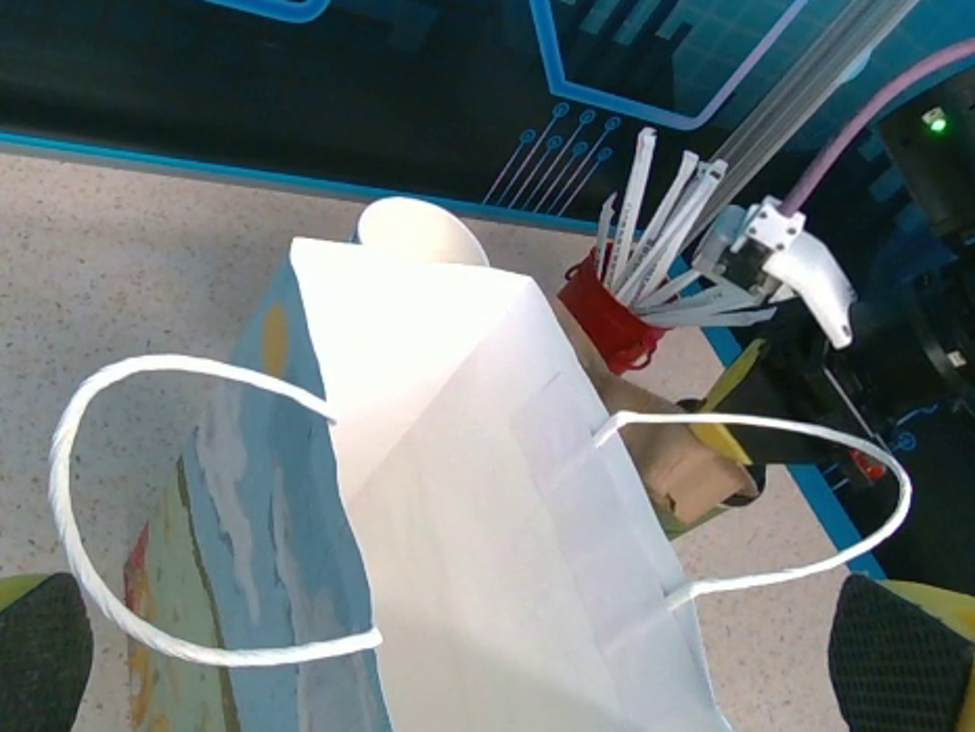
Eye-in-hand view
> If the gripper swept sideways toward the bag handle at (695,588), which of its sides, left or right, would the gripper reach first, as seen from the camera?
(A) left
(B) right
(A) left
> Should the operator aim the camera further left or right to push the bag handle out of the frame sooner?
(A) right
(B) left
(B) left
